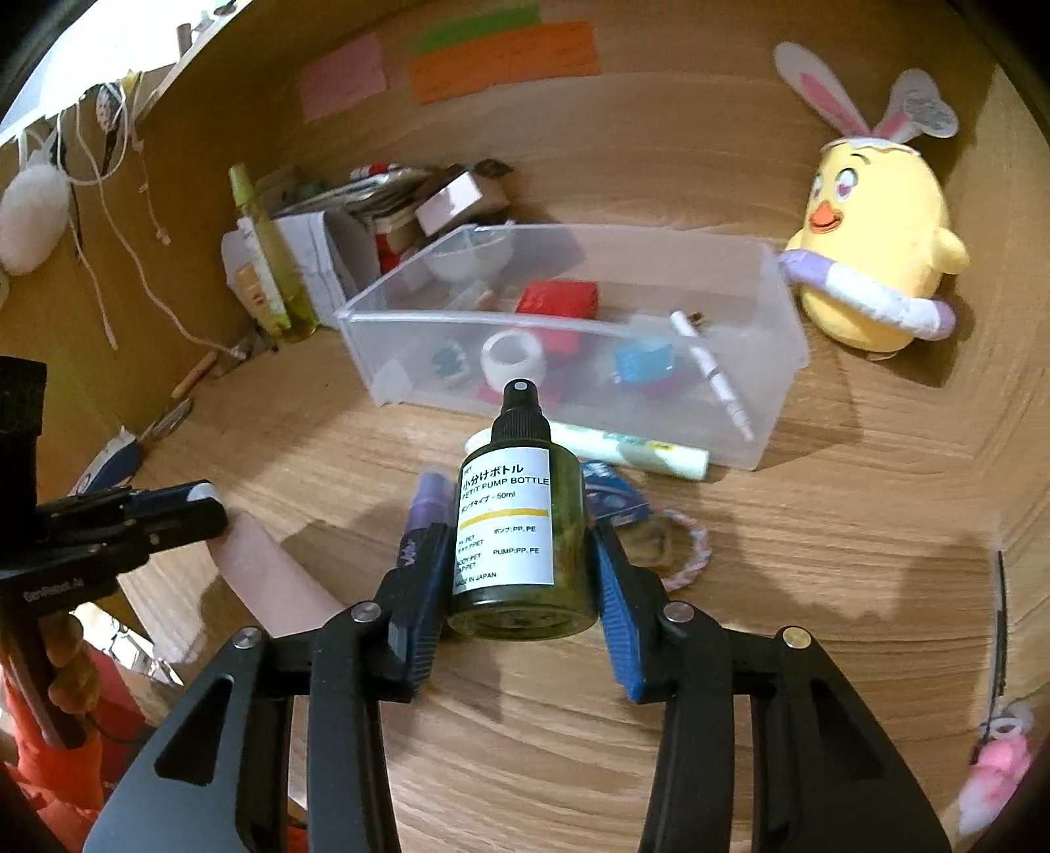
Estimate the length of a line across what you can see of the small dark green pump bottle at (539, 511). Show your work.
Physical size ≈ 3.5 cm
Opposite edges: (458, 505), (586, 515)
Size in the image = √((586 − 458)² + (515 − 505)²) = 128 px
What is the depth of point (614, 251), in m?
0.283
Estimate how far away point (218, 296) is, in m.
0.403
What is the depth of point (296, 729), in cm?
11.8
